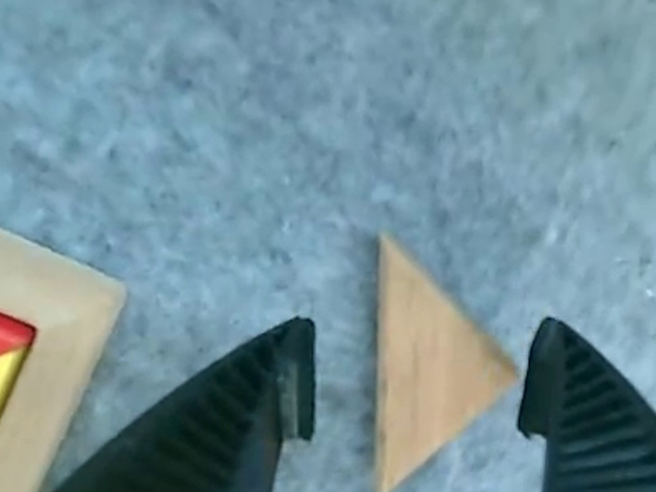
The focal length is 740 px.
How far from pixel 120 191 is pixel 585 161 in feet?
0.26

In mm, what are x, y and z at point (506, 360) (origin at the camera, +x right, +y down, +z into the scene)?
(31, 20, 132)

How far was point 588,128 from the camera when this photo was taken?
0.12 metres

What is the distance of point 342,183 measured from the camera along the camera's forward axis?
12.7cm

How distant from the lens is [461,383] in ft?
0.42

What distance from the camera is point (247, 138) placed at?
0.411ft

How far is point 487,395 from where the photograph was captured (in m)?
0.13

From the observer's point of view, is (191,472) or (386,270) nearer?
(191,472)

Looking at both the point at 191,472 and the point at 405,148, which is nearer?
the point at 191,472

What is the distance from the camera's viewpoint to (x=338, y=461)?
14.0 cm

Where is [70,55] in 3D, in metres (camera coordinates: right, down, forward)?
(-0.042, -0.031, 0.122)

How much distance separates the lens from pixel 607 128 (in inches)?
4.93

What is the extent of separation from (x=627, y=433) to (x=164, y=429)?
59 mm

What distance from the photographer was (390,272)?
12.8 centimetres

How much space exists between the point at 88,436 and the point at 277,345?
4.5 cm

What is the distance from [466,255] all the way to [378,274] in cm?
1.6

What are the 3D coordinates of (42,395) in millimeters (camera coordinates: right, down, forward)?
(-47, 24, 127)

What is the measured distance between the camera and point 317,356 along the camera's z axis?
13.5 cm

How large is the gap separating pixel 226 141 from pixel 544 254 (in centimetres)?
5.9

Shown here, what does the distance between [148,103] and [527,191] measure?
0.216ft

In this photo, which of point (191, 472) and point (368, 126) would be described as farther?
point (368, 126)
